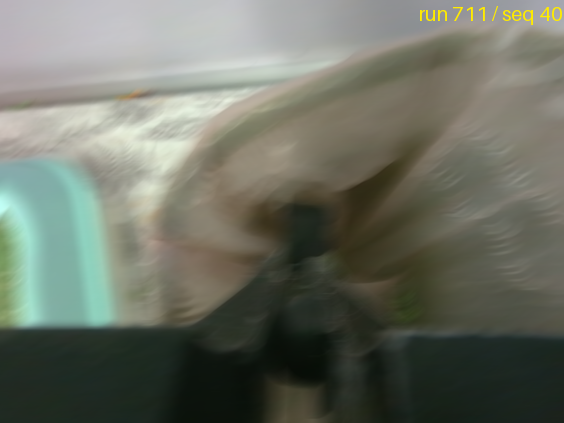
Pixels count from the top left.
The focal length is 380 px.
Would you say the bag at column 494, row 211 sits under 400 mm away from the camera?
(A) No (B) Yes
B
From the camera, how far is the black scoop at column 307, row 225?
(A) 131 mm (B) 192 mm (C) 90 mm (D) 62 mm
B
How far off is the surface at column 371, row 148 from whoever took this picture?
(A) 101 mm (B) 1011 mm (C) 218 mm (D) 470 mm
C
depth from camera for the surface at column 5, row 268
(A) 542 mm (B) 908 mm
A
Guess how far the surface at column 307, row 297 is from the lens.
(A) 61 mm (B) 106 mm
B
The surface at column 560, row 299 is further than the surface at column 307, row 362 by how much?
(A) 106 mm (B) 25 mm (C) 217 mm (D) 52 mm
A
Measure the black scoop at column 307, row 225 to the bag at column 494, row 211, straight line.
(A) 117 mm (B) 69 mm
A
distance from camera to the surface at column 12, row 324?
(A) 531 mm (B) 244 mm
A
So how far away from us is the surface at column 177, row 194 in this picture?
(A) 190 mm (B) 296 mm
A
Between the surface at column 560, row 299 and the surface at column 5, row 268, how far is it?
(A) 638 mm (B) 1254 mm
A
